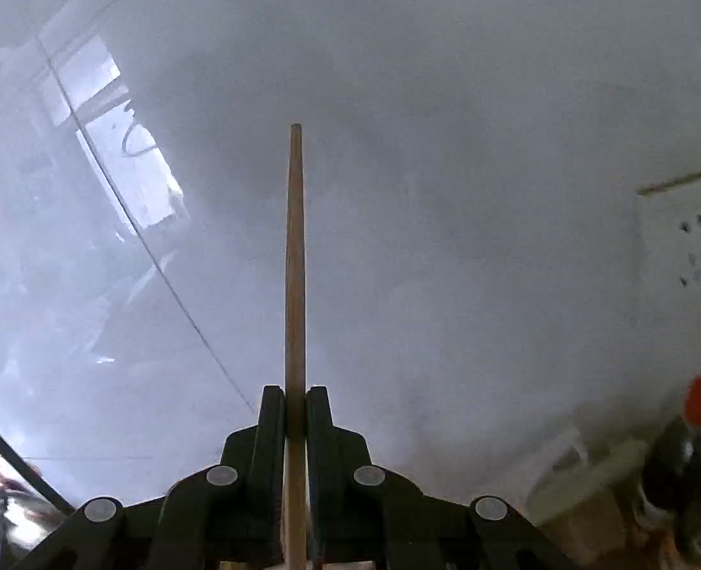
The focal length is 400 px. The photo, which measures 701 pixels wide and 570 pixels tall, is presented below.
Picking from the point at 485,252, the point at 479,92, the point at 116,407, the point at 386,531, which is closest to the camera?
the point at 386,531

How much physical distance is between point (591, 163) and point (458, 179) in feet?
0.208

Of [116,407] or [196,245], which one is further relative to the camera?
[116,407]

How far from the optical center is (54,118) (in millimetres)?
137

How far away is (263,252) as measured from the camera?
6.70 inches

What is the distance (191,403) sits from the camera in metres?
0.220

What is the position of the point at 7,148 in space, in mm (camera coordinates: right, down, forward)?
(-178, -76, 141)

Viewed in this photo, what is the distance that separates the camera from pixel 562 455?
22.6cm

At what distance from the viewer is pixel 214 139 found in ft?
0.478

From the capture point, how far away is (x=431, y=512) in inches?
2.86

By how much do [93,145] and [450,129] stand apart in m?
0.155

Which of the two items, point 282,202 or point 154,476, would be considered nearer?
point 282,202

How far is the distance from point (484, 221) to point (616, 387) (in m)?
0.145

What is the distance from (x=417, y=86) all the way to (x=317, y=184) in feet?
0.184

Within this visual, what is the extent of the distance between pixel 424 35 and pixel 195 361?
0.193 metres

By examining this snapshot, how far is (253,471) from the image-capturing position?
0.258ft

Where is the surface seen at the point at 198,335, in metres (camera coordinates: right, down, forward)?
(-0.078, 0.026, 0.194)

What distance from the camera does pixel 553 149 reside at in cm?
14.2

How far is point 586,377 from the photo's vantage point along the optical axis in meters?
0.196

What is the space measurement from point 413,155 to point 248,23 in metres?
0.082

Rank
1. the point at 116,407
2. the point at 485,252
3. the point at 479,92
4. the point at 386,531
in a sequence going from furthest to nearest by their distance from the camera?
the point at 116,407, the point at 485,252, the point at 479,92, the point at 386,531

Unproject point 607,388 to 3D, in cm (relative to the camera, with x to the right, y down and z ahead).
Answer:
(15.9, 6.0, 19.9)

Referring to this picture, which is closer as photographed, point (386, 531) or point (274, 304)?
point (386, 531)
